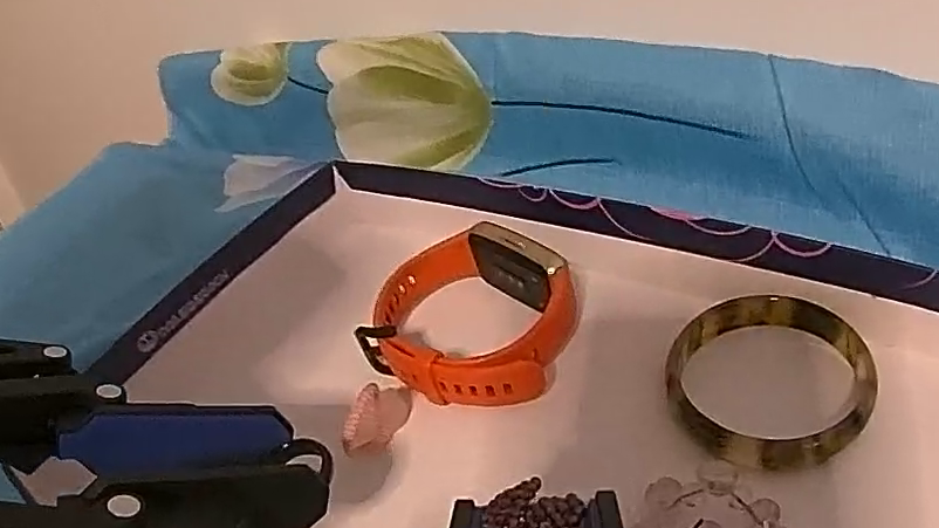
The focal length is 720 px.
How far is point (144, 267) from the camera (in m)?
0.32
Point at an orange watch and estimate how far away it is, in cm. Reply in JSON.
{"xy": [508, 376], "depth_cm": 20.5}
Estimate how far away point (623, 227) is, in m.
0.24
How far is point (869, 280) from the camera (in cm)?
19.5
